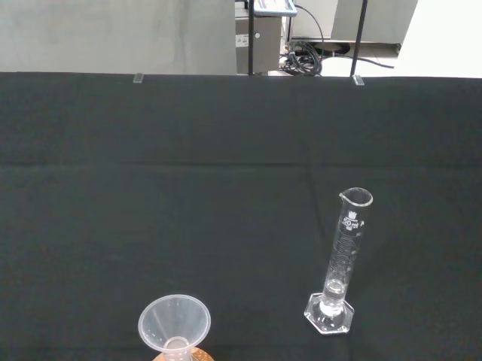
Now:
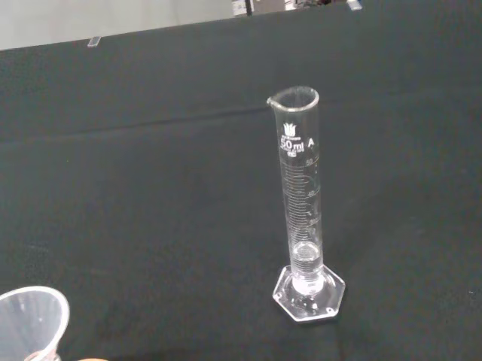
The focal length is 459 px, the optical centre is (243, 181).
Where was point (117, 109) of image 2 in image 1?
[169, 147]
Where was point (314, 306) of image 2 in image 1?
[333, 324]
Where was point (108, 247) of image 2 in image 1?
[177, 263]
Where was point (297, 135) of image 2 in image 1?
[355, 219]
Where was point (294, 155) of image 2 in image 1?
[350, 229]
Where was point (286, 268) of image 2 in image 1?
[313, 295]
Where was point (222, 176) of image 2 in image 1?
[260, 217]
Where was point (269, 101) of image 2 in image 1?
[340, 195]
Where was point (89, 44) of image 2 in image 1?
[134, 80]
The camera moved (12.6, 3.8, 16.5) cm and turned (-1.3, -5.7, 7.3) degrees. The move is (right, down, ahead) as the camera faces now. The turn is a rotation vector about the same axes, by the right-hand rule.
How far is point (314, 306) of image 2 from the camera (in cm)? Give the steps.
Same point in image 1: (333, 324)
Lens distortion: small
With the camera's turn undone = (333, 324) rotated by (1.3, 5.7, -7.3) degrees = (398, 301)
Shift in x = 398 − 314 = 84 px
Pixels from centre = 398 − 243 = 155 px
Depth = (focal length × move right − pixels from centre × move ahead) ÷ shift = (459 × 12.6 − 155 × 16.5) ÷ 84 = (5783.4 − 2557.5) ÷ 84 = 3225.9 ÷ 84 = 38.4 cm
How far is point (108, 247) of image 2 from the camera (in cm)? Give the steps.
Same point in image 1: (177, 263)
Lens distortion: small
With the camera's turn undone = (177, 263) rotated by (1.3, 5.7, -7.3) degrees = (233, 256)
Shift in x = 233 − 108 = 125 px
Pixels from centre = 233 − 243 = -10 px
Depth = (focal length × move right − pixels from centre × move ahead) ÷ shift = (459 × 12.6 − (-10) × 16.5) ÷ 125 = (5783.4 − (-165)) ÷ 125 = 5948.4 ÷ 125 = 47.6 cm
